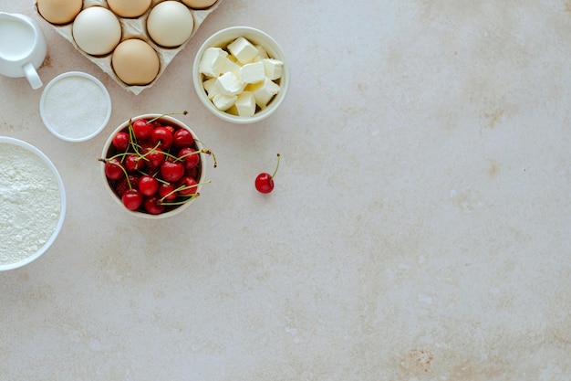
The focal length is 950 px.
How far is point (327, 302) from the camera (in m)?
0.989
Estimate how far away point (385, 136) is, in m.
0.988
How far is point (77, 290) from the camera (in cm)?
95.6
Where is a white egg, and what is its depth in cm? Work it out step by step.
Position in the image: (97, 30)
Edges: (80, 12), (112, 50)
Size in the image = sqrt((112 - 80)^2 + (50 - 12)^2) = 50 px
Actual size: about 4.7 cm
Depth = focal length * actual size / size in the image = 950 * 4.7 / 50 = 89.3 cm
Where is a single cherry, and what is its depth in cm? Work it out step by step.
Position in the image: (266, 180)
Edges: (259, 191), (279, 154)
Size in the image = sqrt((279 - 259)^2 + (191 - 154)^2) = 42 px
Actual size: about 4.2 cm
Depth = focal length * actual size / size in the image = 950 * 4.2 / 42 = 95.0 cm
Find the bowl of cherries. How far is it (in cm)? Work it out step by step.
Position in the image: (154, 165)
Edges: (101, 153), (208, 182)
Size in the image = sqrt((208 - 101)^2 + (182 - 153)^2) = 111 px
Actual size: about 10.3 cm
Depth = focal length * actual size / size in the image = 950 * 10.3 / 111 = 88.2 cm
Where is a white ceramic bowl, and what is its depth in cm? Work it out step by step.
Position in the image: (109, 153)
Edges: (149, 217), (155, 113)
Size in the image = sqrt((155 - 149)^2 + (217 - 113)^2) = 104 px
Actual size: about 9.8 cm
Depth = focal length * actual size / size in the image = 950 * 9.8 / 104 = 89.5 cm
